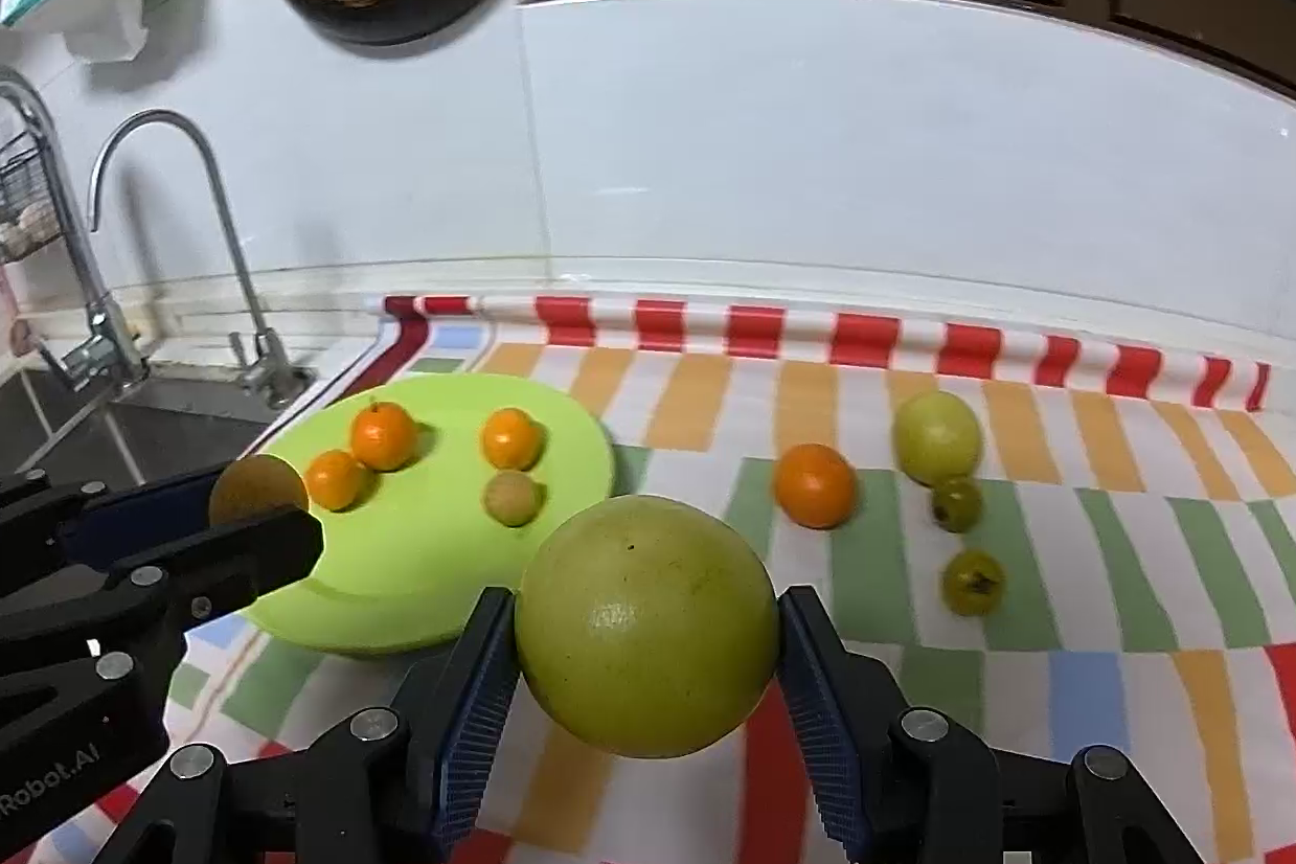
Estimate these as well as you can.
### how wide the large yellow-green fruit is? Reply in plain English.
The physical width of the large yellow-green fruit comes out to 4.6 centimeters.

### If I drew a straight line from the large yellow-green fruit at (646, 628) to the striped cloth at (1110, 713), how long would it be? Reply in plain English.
Measured in 3D, the distance from the large yellow-green fruit to the striped cloth is 23.6 centimeters.

